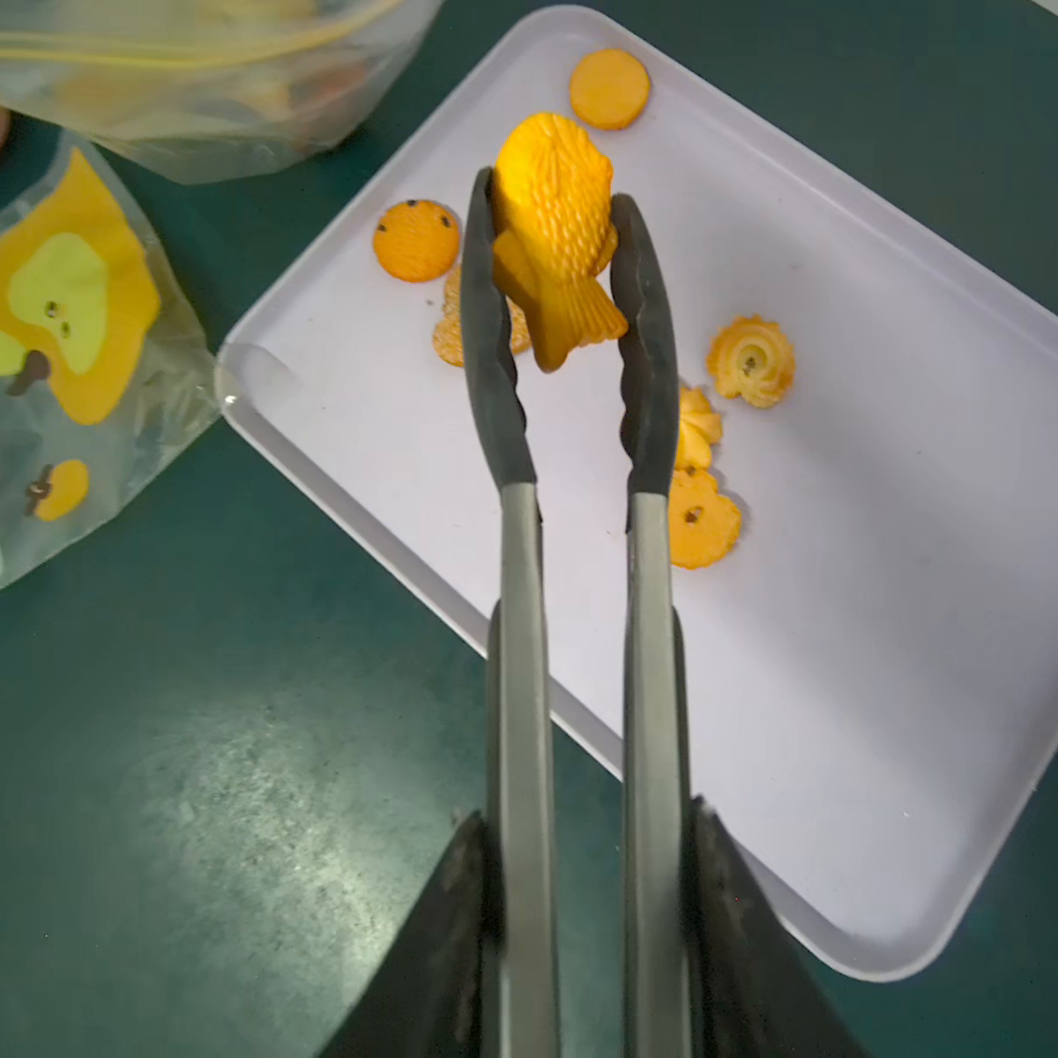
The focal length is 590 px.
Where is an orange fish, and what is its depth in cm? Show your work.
Pixel: (558, 240)
Opposite edges: (493, 247), (616, 236)
Size in pixels = √((616 - 493)² + (247 - 236)²) = 123 px
True size ≈ 2.8 cm
Depth = focal length × true size / size in pixels = 590 × 2.8 / 123 = 13.4 cm
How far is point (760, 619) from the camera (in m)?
0.257
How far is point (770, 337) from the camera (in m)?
0.278
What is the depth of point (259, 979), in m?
0.234
